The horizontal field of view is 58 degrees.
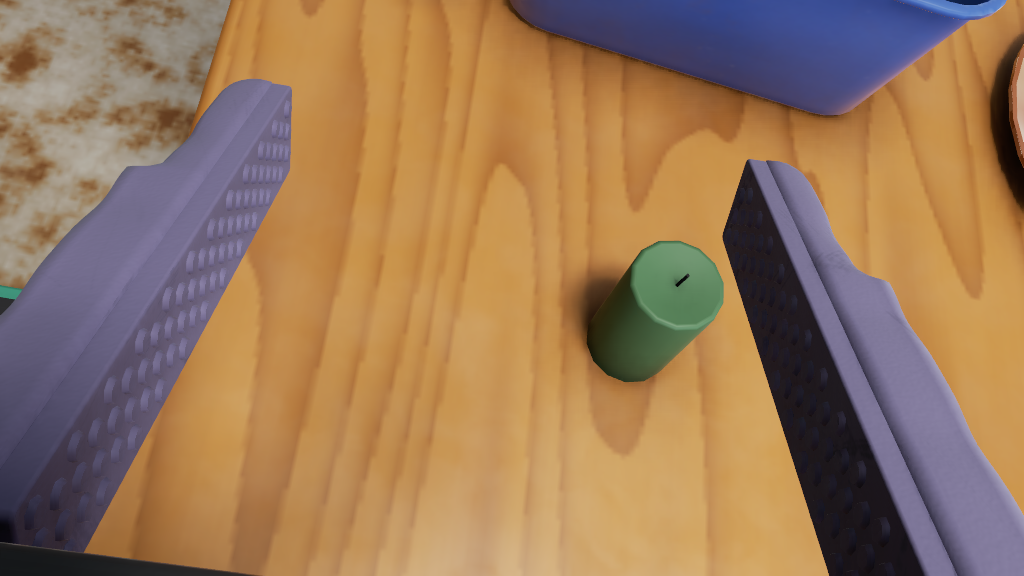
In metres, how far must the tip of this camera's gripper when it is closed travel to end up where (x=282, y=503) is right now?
0.284

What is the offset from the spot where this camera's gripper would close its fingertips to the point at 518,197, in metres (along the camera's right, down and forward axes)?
(0.003, -0.026, 0.323)

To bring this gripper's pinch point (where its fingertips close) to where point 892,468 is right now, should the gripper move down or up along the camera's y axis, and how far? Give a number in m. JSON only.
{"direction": "down", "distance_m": 0.042}

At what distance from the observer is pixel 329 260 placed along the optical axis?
45.5 centimetres

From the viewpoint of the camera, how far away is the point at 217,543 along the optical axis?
15.48 inches

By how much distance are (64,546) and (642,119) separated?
46.9 centimetres

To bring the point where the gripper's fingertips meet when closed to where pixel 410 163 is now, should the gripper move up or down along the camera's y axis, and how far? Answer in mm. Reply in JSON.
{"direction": "up", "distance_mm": 43}

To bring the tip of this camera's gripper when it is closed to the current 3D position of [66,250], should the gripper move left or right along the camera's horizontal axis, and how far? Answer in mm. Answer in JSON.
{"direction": "left", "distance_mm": 53}

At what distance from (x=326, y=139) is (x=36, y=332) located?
39.9 centimetres

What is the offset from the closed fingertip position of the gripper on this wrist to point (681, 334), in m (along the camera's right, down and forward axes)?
(0.073, 0.043, 0.232)

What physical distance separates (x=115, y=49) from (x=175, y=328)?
1.384 meters

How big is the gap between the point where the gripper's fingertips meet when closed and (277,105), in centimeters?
4.3

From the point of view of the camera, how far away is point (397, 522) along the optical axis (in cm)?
41.1

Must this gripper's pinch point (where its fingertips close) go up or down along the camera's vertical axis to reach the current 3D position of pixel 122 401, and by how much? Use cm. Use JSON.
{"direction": "down", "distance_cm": 3.5}

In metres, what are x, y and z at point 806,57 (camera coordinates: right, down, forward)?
(0.161, -0.126, 0.502)

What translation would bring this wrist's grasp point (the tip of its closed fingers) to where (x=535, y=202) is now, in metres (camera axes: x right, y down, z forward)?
(0.012, -0.023, 0.324)

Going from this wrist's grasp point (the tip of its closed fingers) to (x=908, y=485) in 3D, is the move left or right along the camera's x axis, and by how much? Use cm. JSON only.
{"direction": "right", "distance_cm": 4.1}

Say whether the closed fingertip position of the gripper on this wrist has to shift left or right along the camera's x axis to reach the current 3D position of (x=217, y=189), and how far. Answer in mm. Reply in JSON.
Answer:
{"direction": "left", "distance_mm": 41}

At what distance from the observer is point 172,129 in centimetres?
130.2

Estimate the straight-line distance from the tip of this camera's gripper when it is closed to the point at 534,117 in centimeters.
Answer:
35.4
